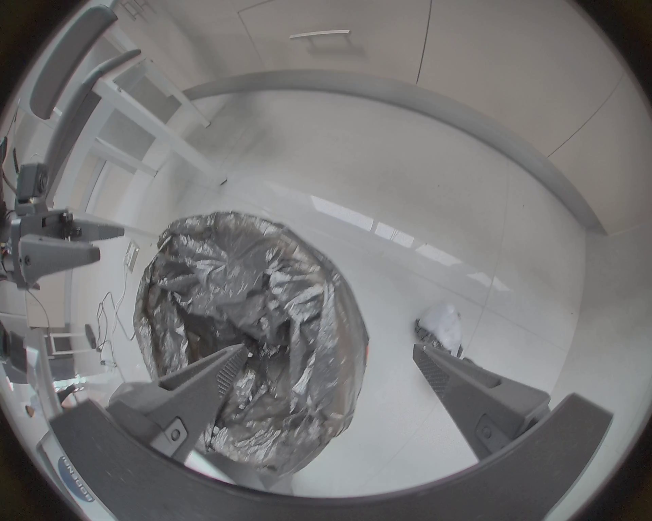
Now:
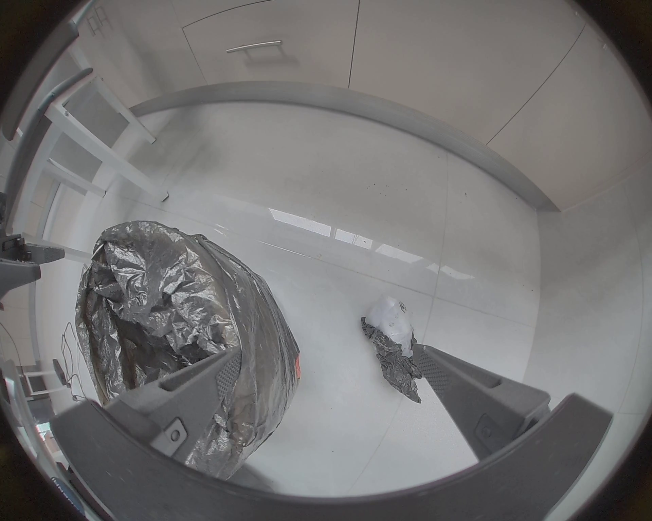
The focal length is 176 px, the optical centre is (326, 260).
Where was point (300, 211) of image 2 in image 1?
[364, 207]
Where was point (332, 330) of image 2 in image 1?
[385, 328]
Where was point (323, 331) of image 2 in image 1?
[375, 328]
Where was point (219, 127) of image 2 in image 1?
[278, 115]
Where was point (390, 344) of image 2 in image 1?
[441, 349]
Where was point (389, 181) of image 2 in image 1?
[453, 185]
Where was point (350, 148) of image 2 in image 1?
[415, 147]
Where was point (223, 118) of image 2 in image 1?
[281, 106]
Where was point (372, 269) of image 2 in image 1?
[430, 272]
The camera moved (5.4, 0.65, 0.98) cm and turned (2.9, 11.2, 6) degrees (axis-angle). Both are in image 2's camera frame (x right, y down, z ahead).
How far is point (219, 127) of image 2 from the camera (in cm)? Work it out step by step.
Match in image 1: (278, 115)
Lens distortion: too large to triangulate
Estimated depth ≈ 42.8 cm
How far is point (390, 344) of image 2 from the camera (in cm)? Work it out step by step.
Match in image 1: (441, 349)
Lens distortion: too large to triangulate
Estimated depth ≈ 26.3 cm
